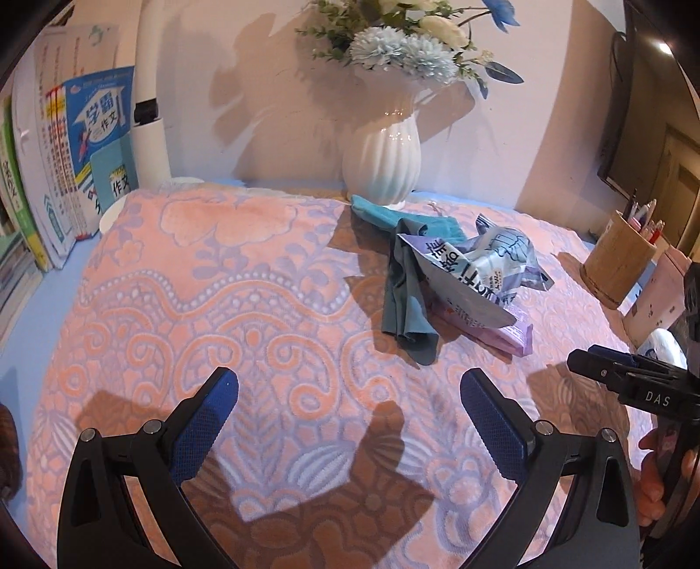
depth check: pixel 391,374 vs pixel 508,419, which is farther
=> pixel 391,374
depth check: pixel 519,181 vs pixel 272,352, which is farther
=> pixel 519,181
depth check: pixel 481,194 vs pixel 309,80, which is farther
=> pixel 481,194
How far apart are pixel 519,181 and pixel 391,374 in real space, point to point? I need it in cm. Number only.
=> 45.7
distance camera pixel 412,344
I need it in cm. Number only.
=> 17.2
